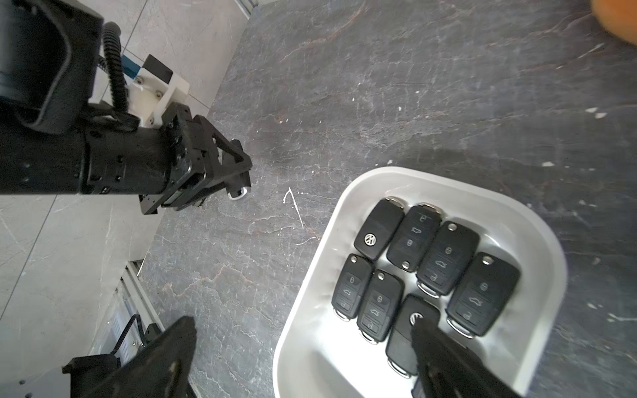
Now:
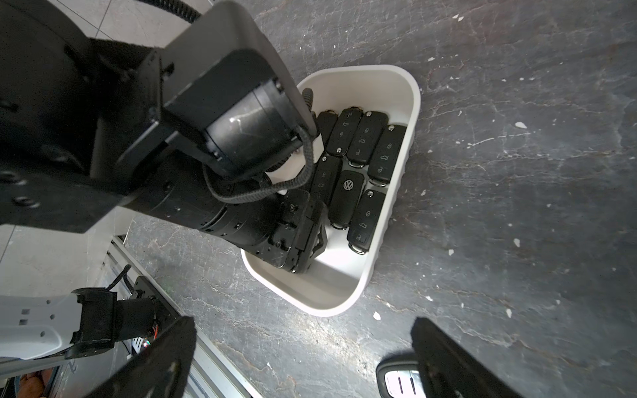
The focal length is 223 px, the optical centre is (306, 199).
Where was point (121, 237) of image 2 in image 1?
[136, 264]
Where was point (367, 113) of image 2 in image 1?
[450, 226]
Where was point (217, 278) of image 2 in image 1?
[236, 362]
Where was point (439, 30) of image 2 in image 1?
[562, 124]
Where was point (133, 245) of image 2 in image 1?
[148, 281]
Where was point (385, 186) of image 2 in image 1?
[471, 336]
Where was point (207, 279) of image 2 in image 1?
[225, 358]
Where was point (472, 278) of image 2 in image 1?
out of view
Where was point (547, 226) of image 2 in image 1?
out of view
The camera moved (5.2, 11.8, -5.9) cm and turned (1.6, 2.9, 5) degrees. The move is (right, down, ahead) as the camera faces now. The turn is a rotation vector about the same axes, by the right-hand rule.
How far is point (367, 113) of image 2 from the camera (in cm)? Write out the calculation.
Match in image 1: (450, 226)
Lens distortion: small, but non-square pixels can throw off triangulation
Depth by eye ≈ 27.8 cm
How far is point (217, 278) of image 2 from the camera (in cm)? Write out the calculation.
Match in image 1: (236, 362)
Lens distortion: small, but non-square pixels can throw off triangulation
Depth by eye ≈ 37.5 cm
